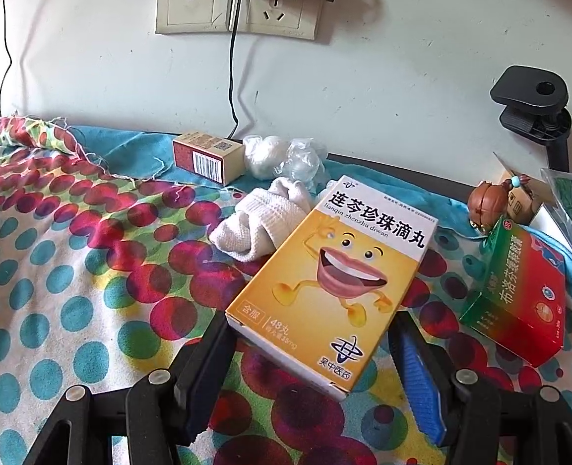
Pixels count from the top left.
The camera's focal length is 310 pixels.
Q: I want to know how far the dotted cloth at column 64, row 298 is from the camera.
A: Around 151 mm.
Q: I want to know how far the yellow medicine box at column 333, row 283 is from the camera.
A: Around 106 mm.
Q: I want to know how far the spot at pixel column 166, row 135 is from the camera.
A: Around 295 mm.
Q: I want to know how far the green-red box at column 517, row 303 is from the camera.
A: Around 142 mm.
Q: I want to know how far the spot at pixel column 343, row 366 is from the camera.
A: Around 89 mm.
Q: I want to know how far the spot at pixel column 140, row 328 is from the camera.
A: Around 146 mm.
